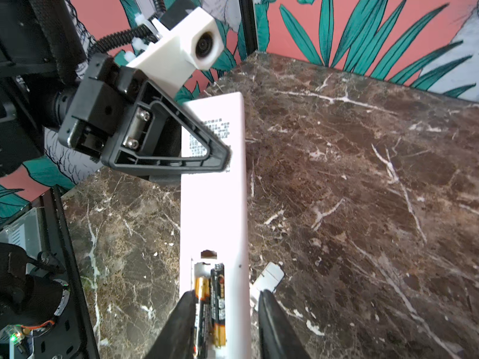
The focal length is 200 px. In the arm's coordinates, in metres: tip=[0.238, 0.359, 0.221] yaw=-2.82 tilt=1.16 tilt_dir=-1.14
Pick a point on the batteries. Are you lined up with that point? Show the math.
Batteries: at (218, 295)
Going straight down, the gripper lands at: (239, 315)
Offset right in the picture ≈ -0.013 m
Offset up in the picture ≈ 0.009 m
Picture right, in the arm's axes = (cos(yaw), sin(yaw)) = (cos(-2.82), sin(-2.82)) = (-0.949, -0.316)
Picture up, in the arm's axes = (-sin(yaw), cos(yaw)) = (0.316, -0.949)
Move = offset right × picture right + offset up × picture up = -0.013 × (-0.949, -0.316) + 0.009 × (0.316, -0.949) = (0.015, -0.004) m
Goal = tip + move = (0.238, 0.359) + (0.015, -0.004) = (0.253, 0.355) m
Length of the move = √(0.015² + (-0.004)²) = 0.016 m
Lined up (within 0.02 m)? 0.016 < 0.02, so yes
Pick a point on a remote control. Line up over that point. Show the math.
Remote control: at (213, 211)
Going straight down, the gripper lands at: (239, 315)
Offset right in the picture ≈ -0.010 m
Offset up in the picture ≈ 0.055 m
Picture right, in the arm's axes = (cos(yaw), sin(yaw)) = (cos(-2.82), sin(-2.82)) = (-0.949, -0.316)
Picture up, in the arm's axes = (-sin(yaw), cos(yaw)) = (0.316, -0.949)
Move = offset right × picture right + offset up × picture up = -0.010 × (-0.949, -0.316) + 0.055 × (0.316, -0.949) = (0.027, -0.049) m
Goal = tip + move = (0.238, 0.359) + (0.027, -0.049) = (0.265, 0.310) m
Length of the move = √(0.027² + (-0.049)²) = 0.056 m
Already lined up (within 0.02 m)? 0.056 ≥ 0.02, so no
